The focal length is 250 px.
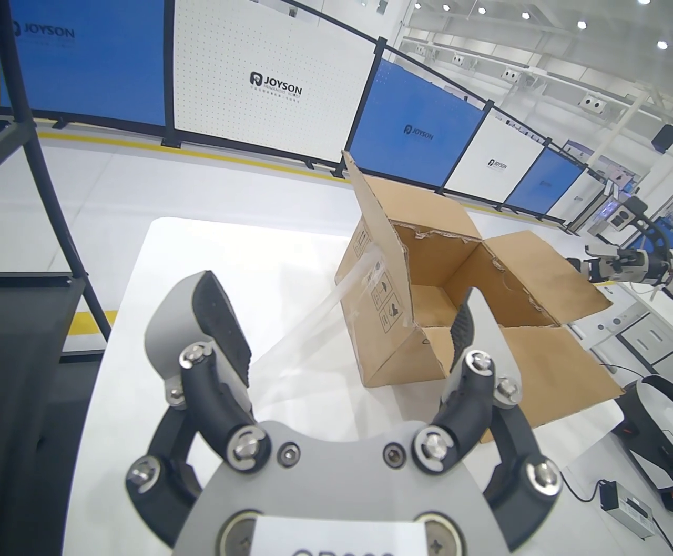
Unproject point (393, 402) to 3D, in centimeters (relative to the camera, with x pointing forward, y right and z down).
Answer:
(37.9, 7.6, 18.9)

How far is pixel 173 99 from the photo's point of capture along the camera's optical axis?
1.79m

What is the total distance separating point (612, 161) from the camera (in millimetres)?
4240

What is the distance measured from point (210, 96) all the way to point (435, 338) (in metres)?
2.42

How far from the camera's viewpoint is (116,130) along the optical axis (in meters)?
1.87

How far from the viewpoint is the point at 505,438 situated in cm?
7.6

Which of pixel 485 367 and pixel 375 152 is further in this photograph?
pixel 375 152

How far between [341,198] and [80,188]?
5.899 ft

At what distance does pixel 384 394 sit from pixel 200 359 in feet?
1.17

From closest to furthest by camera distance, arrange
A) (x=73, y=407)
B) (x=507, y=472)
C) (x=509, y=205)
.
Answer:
(x=507, y=472), (x=73, y=407), (x=509, y=205)

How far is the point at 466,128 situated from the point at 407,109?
0.80 metres

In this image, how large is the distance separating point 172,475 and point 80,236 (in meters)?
1.62

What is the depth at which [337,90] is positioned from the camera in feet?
6.83

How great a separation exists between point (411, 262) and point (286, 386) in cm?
35.1

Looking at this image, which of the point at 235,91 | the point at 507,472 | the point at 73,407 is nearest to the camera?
the point at 507,472

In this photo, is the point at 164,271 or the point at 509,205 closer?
the point at 164,271

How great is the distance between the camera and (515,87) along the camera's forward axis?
461.6 cm

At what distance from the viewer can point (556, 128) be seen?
4.48m

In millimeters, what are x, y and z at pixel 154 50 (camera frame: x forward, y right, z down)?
(1553, -1277, -1536)

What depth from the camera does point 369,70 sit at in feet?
6.70

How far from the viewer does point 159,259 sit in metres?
0.42

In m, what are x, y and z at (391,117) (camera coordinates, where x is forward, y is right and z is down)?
(2.384, 0.467, -1.548)

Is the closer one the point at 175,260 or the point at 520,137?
the point at 175,260
